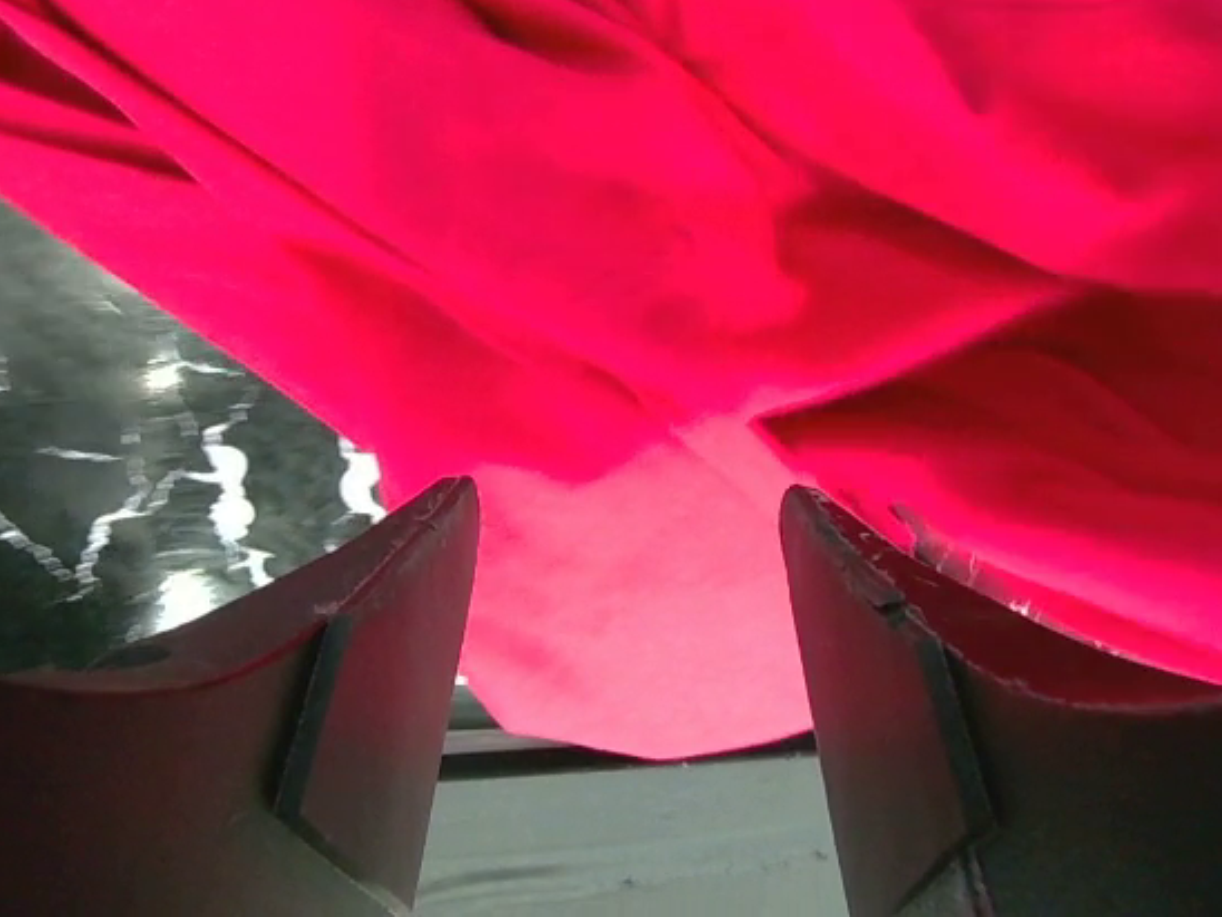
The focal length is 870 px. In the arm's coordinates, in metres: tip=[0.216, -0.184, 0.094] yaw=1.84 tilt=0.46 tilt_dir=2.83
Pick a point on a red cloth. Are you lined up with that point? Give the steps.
Red cloth: at (634, 197)
Spot straight below the gripper: (565, 356)
Gap right in the image: about 0.017 m
Gap up in the image: about 0.036 m
Image right, in the arm's axes = (cos(yaw), sin(yaw)) = (cos(1.84), sin(1.84)) = (-0.266, 0.964)
Image up, in the arm's axes = (-sin(yaw), cos(yaw)) = (-0.964, -0.266)
Move = gap right * image right + gap up * image up = 0.017 * (-0.266, 0.964) + 0.036 * (-0.964, -0.266) = (-0.039, 0.007) m
New position = tip + move = (0.216, -0.184) + (-0.039, 0.007) = (0.177, -0.177) m
Distance to move = sqrt((-0.039)^2 + 0.007^2) = 0.040 m
Lined up (within 0.02 m)? 0.040 >= 0.02, so no
